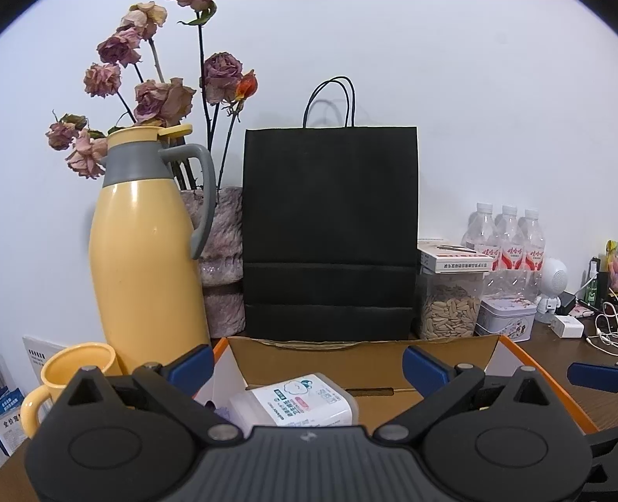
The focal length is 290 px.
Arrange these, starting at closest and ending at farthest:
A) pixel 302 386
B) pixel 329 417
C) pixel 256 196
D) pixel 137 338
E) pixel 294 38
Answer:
pixel 329 417 < pixel 302 386 < pixel 137 338 < pixel 256 196 < pixel 294 38

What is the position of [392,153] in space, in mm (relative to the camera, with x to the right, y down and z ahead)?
(115, -137, 377)

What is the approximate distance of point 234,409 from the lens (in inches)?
7.21

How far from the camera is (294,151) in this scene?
400 mm

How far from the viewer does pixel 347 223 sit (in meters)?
0.404

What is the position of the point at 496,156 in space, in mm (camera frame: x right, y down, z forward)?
(370, -199, 469)

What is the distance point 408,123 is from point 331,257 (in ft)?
0.962

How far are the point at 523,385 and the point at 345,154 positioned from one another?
37.0cm

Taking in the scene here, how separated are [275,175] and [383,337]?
0.288 metres

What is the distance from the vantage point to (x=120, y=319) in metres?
0.258

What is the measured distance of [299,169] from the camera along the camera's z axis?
402 mm

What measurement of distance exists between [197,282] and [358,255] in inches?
8.69

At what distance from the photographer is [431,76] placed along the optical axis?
450 millimetres

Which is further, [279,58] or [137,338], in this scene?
[279,58]

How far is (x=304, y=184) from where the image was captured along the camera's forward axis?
40.4cm

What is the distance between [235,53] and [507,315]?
68.2 centimetres

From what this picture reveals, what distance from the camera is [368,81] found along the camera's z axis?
1.522 feet

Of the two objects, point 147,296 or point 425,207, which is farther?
point 425,207

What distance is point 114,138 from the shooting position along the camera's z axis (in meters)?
0.254

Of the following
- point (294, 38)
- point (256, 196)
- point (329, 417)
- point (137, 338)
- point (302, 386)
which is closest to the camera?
point (329, 417)

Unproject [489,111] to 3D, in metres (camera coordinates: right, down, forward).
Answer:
(0.359, -0.291, 0.453)

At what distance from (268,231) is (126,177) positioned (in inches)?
8.44
